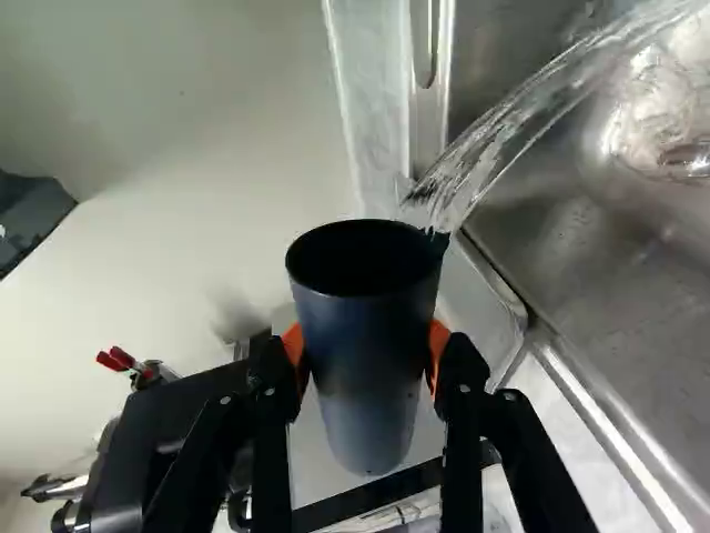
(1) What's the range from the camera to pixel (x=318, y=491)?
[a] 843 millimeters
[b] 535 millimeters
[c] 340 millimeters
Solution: c
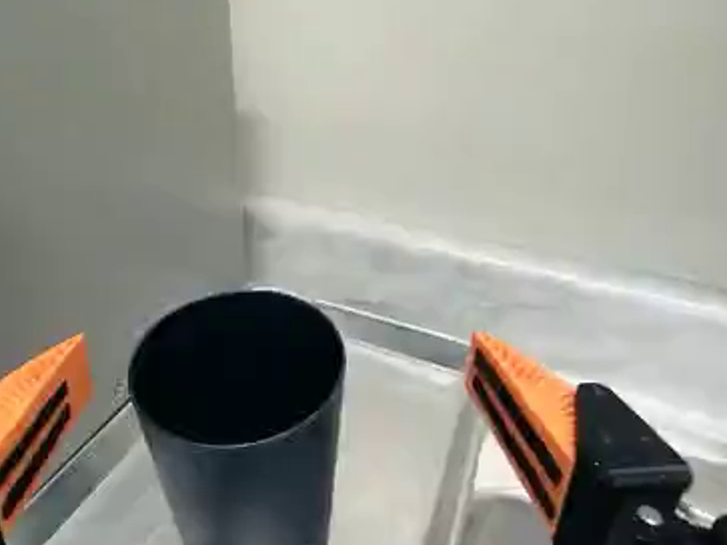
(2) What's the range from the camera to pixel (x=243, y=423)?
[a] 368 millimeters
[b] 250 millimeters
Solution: b
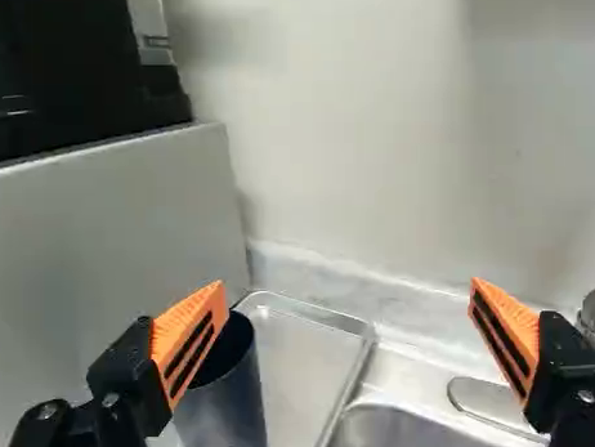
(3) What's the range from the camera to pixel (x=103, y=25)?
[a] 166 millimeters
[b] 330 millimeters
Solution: b
